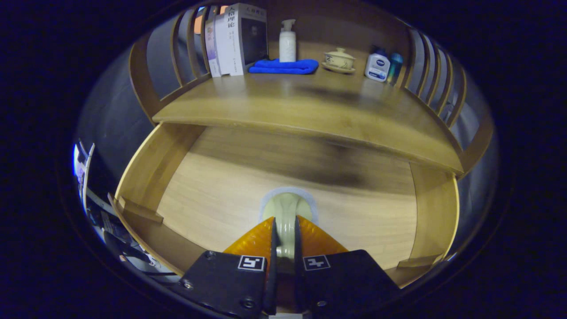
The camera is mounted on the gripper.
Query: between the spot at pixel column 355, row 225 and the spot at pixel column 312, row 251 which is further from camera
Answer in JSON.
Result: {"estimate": "spot at pixel column 355, row 225"}
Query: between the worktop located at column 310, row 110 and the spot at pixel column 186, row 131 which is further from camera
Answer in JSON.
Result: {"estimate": "spot at pixel column 186, row 131"}
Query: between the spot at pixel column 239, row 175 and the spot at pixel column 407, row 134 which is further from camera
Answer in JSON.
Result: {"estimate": "spot at pixel column 239, row 175"}
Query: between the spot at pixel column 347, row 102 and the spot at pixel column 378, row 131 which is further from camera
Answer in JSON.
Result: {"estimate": "spot at pixel column 347, row 102"}
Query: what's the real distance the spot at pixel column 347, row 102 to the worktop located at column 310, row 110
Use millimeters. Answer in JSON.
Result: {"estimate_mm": 63}
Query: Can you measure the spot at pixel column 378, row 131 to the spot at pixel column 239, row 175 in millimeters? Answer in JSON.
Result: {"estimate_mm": 212}
